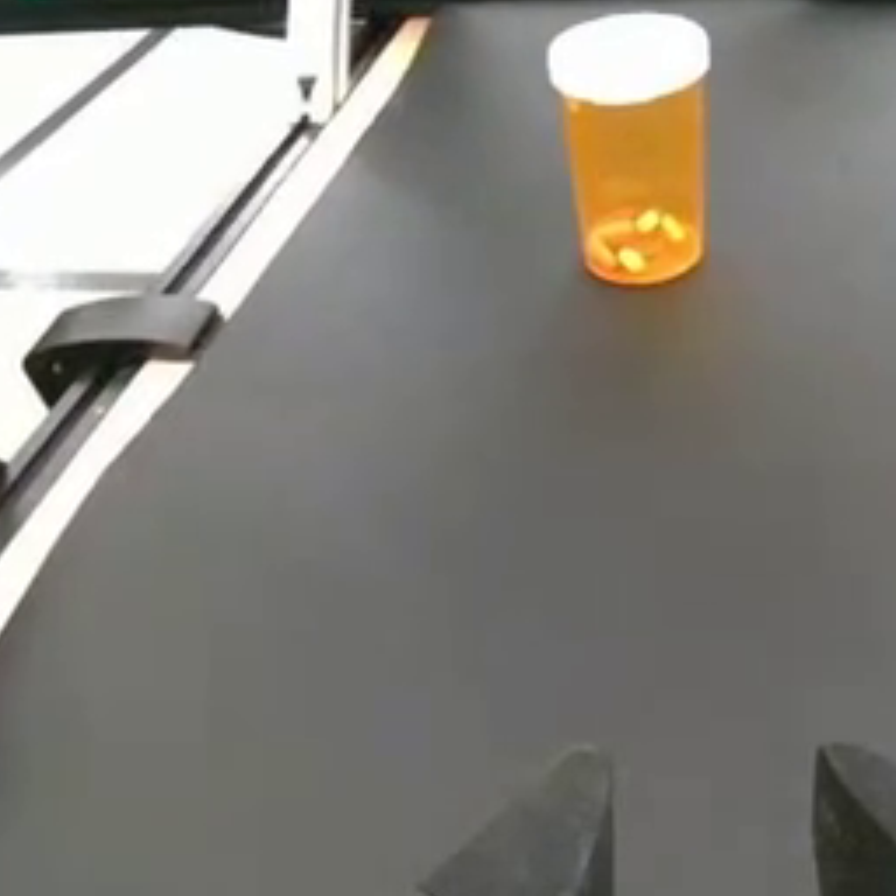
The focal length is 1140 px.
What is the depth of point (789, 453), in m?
0.293
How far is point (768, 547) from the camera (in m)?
0.271
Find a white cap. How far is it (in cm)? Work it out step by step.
Position in the image: (624, 61)
Opposite edges: (547, 59), (708, 59)
Size in the image = 708 - 547 = 161 px
Physical size ≈ 4.6 cm
Depth = focal length · physical size / size in the image = 1140 · 4.6 / 161 = 32.6 cm
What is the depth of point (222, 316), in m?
0.363
